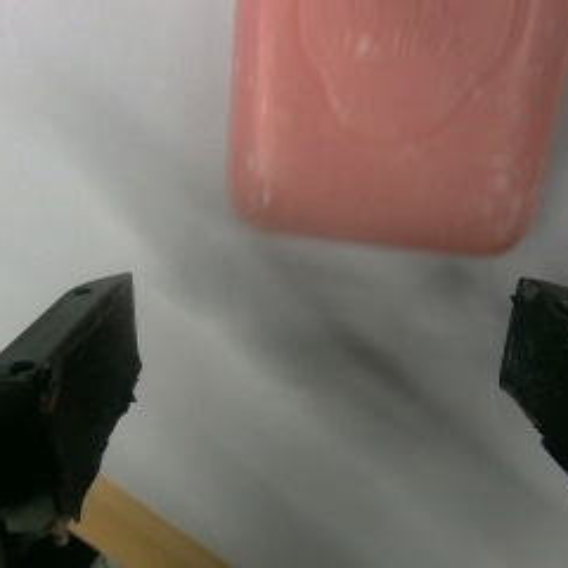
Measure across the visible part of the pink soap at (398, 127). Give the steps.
Actual size ~ 5.4 cm
Endpoints: (230, 127), (552, 127)
Size in pixels = 552 - 230 = 322 px
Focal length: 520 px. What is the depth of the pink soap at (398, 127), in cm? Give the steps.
Depth = focal length * actual size / size in pixels = 520 * 5.4 / 322 = 8.7 cm
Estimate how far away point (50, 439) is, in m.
0.07
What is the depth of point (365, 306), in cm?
12.6
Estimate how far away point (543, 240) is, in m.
0.12
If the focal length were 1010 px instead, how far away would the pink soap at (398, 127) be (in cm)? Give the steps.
Depth = focal length * actual size / size in pixels = 1010 * 5.4 / 322 = 16.9 cm
